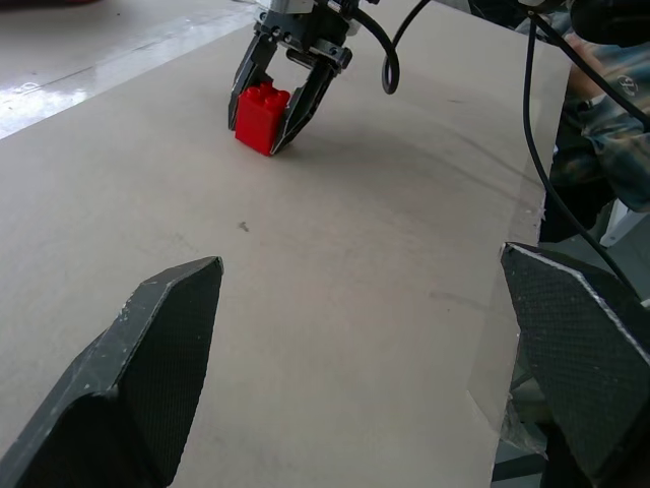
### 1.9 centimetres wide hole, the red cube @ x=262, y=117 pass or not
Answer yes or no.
no

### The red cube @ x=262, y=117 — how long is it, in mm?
48 millimetres

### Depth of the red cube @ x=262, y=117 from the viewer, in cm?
28.4 centimetres

